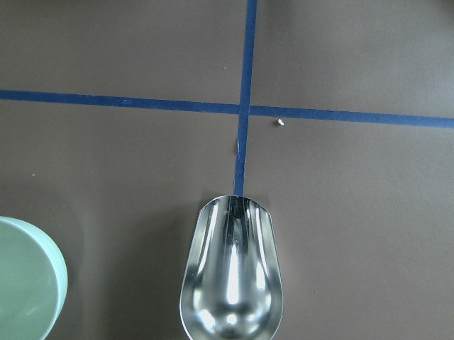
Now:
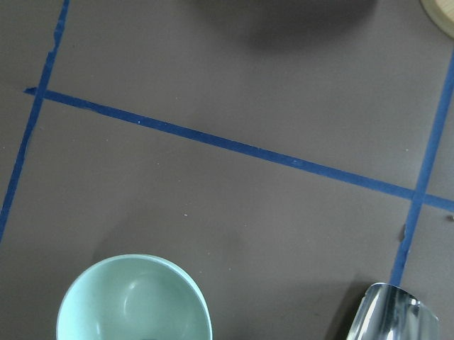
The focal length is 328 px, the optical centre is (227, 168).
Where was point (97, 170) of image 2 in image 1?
out of view
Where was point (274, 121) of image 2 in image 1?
[97, 66]
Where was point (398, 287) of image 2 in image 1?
[241, 196]
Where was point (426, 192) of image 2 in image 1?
[250, 103]
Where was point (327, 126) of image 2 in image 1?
[147, 61]
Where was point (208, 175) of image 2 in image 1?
[46, 132]
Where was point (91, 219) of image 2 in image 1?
out of view
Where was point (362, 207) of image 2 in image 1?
[196, 131]
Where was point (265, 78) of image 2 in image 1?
[79, 26]
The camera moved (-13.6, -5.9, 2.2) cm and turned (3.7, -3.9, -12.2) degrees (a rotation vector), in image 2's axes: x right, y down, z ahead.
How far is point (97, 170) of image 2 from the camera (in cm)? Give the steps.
Match in image 1: out of view, so can't triangulate
Estimated depth ≈ 34.0 cm
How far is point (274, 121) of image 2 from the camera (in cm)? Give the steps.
Match in image 1: (97, 66)
Lens distortion: small
Corrected for the turn = (97, 66) rotated by (-3.7, 3.9, 12.2) degrees = (145, 69)
Parallax in x = 145 − 274 = -129 px
Pixels from centre = 145 − 227 = -82 px
Depth = (focal length × move right − pixels from centre × move ahead) ÷ parallax = (328 × (-13.6) − (-82) × 2.2) ÷ (-129) = (-4460.8 − (-180.4)) ÷ (-129) = -4280.4 ÷ (-129) = 33.2 cm
